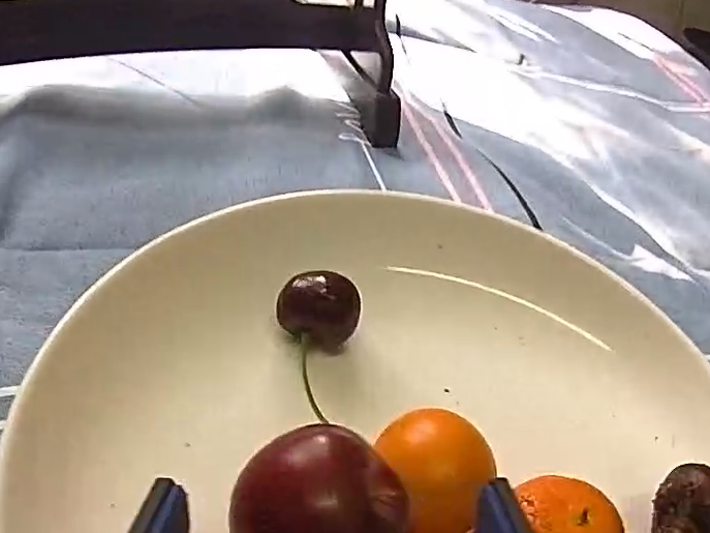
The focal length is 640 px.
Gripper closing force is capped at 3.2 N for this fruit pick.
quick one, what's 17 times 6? 102
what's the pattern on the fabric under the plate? It has thin, sweeping lines in white, pink and black.
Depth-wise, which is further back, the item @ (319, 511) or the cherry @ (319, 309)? cherry
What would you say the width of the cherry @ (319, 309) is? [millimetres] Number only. 30
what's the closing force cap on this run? 3.2 N
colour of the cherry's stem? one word Green
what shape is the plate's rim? The rim is smoothly curved and looks round.
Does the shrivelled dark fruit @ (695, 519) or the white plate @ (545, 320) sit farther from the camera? white plate
